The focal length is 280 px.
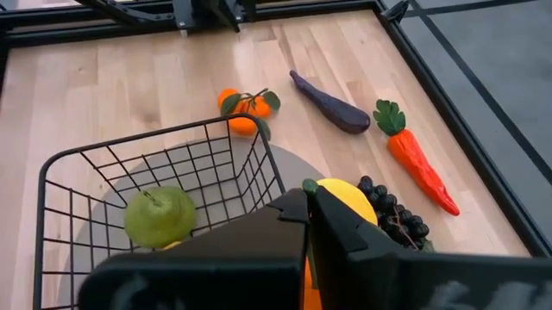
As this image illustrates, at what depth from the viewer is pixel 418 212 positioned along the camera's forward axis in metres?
0.416

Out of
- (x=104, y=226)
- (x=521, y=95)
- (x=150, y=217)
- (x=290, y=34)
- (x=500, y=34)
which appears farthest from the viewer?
(x=500, y=34)

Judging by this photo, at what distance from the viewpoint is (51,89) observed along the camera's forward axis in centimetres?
45.8

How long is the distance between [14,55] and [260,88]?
43.6 cm

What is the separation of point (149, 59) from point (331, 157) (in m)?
0.369

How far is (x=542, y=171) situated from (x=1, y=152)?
2.192 m

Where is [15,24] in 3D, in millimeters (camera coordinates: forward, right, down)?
(497, -466, -233)

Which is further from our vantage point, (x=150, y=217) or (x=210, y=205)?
(x=210, y=205)

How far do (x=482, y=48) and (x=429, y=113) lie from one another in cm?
199.8

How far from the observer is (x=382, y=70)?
545 millimetres

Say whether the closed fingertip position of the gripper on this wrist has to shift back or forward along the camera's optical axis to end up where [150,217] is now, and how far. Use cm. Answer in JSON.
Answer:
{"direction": "forward", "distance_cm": 18.7}

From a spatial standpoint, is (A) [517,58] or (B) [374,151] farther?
(A) [517,58]

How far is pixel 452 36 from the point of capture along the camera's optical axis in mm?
1991

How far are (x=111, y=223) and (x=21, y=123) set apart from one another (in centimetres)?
23.2

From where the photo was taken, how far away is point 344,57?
1.812ft

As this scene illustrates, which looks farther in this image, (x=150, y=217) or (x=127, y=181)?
(x=127, y=181)

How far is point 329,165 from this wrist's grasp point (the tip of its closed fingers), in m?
0.337

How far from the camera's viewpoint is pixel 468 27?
2.056m

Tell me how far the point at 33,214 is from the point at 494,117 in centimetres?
213.3

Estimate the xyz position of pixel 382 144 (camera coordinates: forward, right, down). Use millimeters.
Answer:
(465, 180, -16)

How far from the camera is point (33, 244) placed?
1.149ft

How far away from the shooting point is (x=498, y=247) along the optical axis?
40.1 centimetres

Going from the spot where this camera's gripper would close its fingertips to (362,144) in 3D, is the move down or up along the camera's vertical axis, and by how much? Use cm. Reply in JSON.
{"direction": "up", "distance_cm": 3.4}

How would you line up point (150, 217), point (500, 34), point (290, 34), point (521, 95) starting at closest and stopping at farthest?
point (150, 217) < point (290, 34) < point (521, 95) < point (500, 34)

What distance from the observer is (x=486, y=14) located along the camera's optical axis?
2144 millimetres

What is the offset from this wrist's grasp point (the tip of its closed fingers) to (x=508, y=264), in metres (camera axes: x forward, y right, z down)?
(-0.074, 0.020, -0.004)

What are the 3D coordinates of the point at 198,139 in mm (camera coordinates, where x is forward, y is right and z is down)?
(434, -118, -21)
